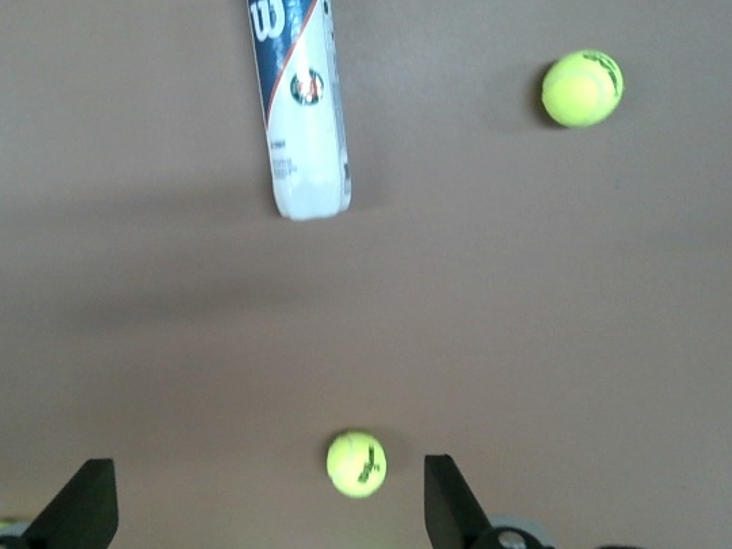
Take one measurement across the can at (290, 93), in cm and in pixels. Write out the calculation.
Actual size ≈ 6.9 cm
Endpoints: (261, 97), (339, 88)
Size in pixels = sqrt((339 - 261)^2 + (97 - 88)^2) = 79 px
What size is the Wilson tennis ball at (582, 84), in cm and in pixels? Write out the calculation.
Actual size ≈ 6.7 cm
Endpoints: (582, 50), (582, 126)
Size in pixels = 126 - 50 = 76 px
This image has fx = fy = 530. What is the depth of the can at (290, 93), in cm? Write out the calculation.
Depth = focal length * actual size / size in pixels = 530 * 6.9 / 79 = 46.3 cm
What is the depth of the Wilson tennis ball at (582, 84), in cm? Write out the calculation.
Depth = focal length * actual size / size in pixels = 530 * 6.7 / 76 = 46.7 cm
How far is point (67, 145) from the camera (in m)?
0.533
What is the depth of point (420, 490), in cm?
65.7
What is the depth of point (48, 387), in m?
0.617
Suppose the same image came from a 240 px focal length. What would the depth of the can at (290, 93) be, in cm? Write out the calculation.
Depth = focal length * actual size / size in pixels = 240 * 6.9 / 79 = 21.0 cm
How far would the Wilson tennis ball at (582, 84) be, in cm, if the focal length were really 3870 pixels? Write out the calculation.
Depth = focal length * actual size / size in pixels = 3870 * 6.7 / 76 = 341.2 cm
